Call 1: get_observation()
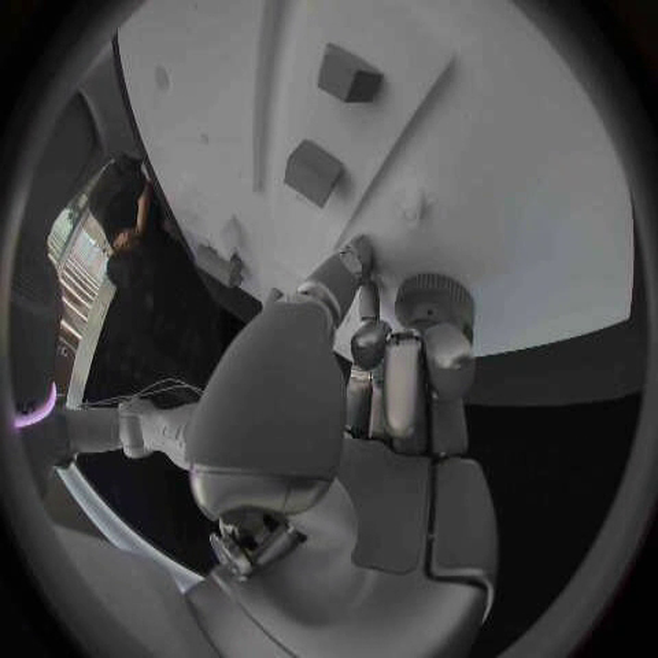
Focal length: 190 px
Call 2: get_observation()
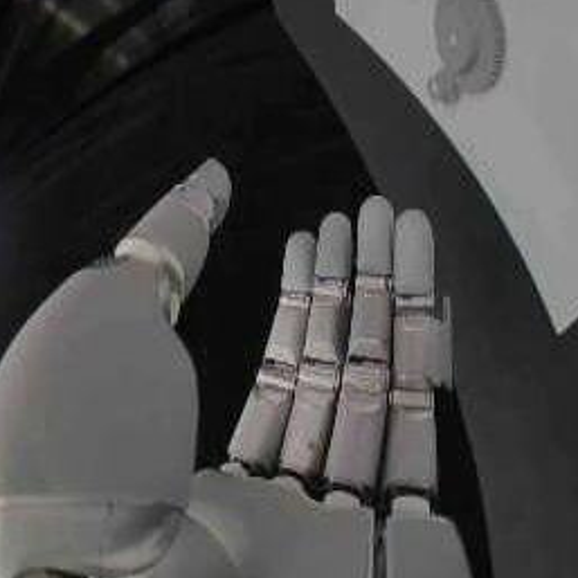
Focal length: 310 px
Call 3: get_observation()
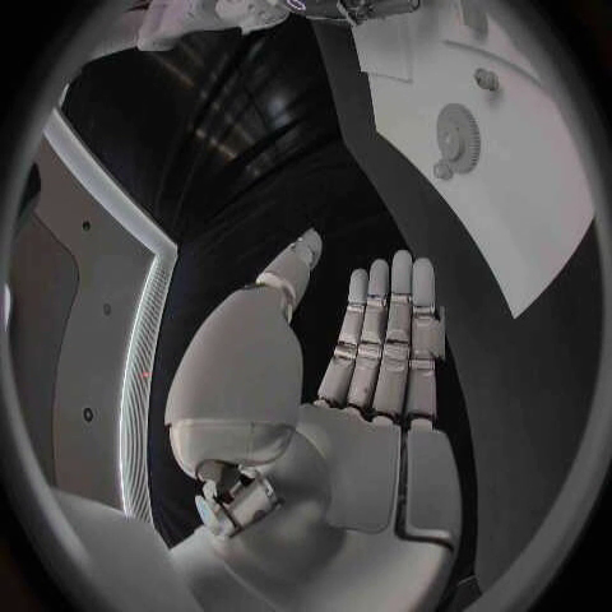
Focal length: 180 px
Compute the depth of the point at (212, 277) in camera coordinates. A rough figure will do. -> Estimated at 1.25 m.
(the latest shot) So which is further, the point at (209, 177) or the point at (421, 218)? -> I think the point at (209, 177).
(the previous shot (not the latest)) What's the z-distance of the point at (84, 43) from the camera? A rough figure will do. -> About 1.09 m.
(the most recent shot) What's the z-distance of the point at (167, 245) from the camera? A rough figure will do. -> Estimated at 1.53 m.
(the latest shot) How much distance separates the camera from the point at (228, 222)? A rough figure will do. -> About 1.41 m from the camera.
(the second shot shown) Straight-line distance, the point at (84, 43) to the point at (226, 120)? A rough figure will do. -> approx 0.86 m
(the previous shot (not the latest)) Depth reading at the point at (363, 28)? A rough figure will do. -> It's about 0.33 m away.
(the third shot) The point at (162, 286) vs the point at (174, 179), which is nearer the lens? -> The point at (174, 179) is closest.
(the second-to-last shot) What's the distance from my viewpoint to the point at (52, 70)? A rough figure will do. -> Maybe 1.09 m.
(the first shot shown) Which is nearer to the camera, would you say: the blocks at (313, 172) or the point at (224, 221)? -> the blocks at (313, 172)
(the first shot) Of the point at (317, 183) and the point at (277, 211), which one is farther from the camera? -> Probably the point at (277, 211).
